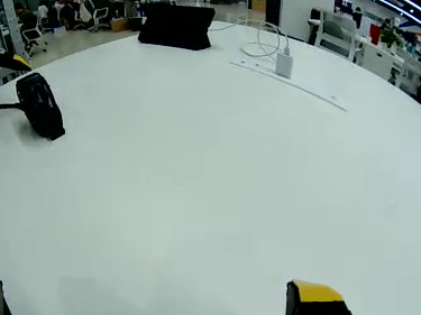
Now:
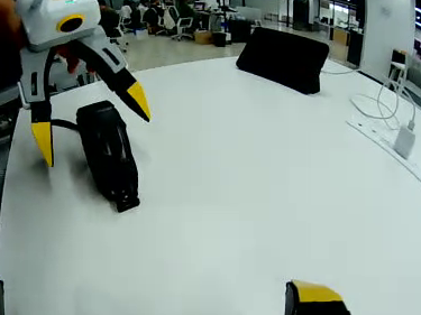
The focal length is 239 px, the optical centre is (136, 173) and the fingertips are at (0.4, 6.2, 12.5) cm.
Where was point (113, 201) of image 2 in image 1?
[48, 136]
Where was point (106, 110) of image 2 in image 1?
[35, 77]
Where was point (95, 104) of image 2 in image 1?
[27, 76]
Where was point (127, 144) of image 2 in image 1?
[51, 95]
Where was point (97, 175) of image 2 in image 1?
[33, 122]
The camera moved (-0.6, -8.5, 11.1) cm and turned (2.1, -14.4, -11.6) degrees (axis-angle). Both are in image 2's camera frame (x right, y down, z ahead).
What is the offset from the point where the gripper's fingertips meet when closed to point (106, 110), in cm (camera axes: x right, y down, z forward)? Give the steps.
Match in image 1: (35, 77)
Lens distortion: too large to triangulate
Depth ~ 22.4 cm
Right of the camera ~ -3.0 cm
Down from the camera ~ -6.1 cm
Offset = (right, down, depth) - fingertips = (-3.0, -6.1, 22.4) - (0.4, 6.2, 12.5) = (-3.4, -12.3, 9.9) cm
If I closed now, would that point be between the fingertips? no
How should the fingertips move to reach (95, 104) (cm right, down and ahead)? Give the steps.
Match in image 1: (27, 76)
Lens distortion: too large to triangulate
Depth ~ 23.8 cm
Right of the camera ~ -4.2 cm
Down from the camera ~ -7.1 cm
Offset = (right, down, depth) - fingertips = (-4.2, -7.1, 23.8) - (0.4, 6.2, 12.5) = (-4.6, -13.3, 11.3) cm
If I closed now, would that point be between the fingertips? no
